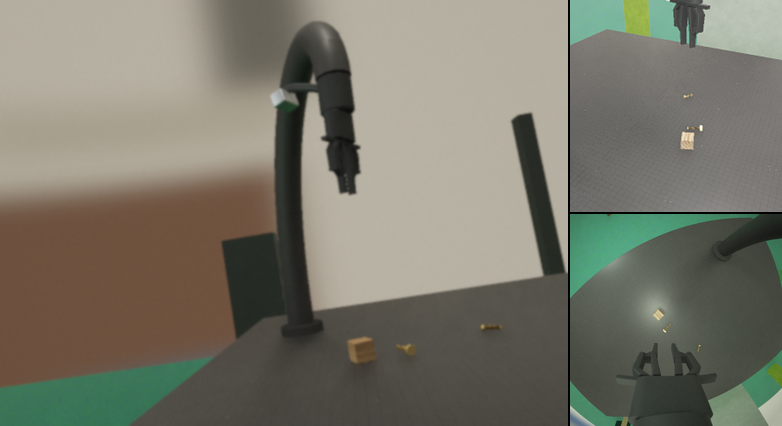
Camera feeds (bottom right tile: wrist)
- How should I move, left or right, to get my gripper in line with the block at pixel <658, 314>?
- left
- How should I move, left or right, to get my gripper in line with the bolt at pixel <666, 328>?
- right
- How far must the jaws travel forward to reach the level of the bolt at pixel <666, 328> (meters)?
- 0.229 m
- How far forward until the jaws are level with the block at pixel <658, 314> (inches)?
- 8.4 in
